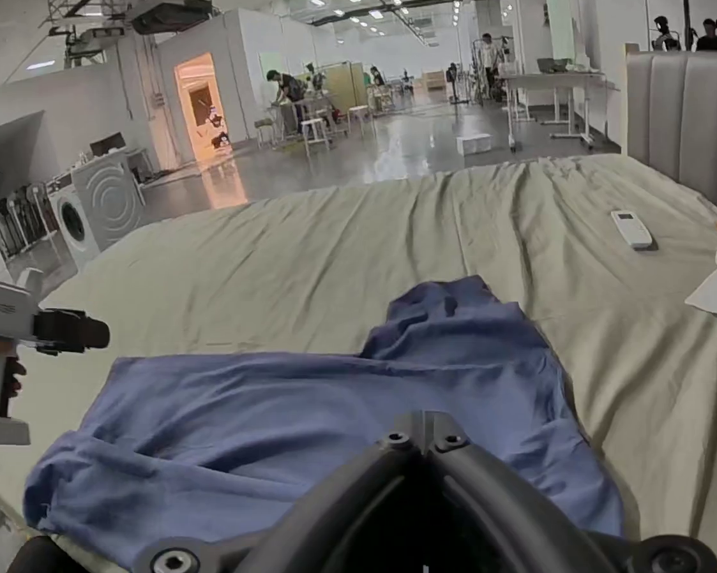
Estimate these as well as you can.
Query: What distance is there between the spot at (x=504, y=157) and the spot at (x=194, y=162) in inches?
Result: roughly 263.7in
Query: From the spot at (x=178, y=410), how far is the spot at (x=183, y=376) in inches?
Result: roughly 2.8in
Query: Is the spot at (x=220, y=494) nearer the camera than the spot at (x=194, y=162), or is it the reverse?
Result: the spot at (x=220, y=494)
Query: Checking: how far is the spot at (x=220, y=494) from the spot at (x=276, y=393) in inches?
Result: roughly 5.4in
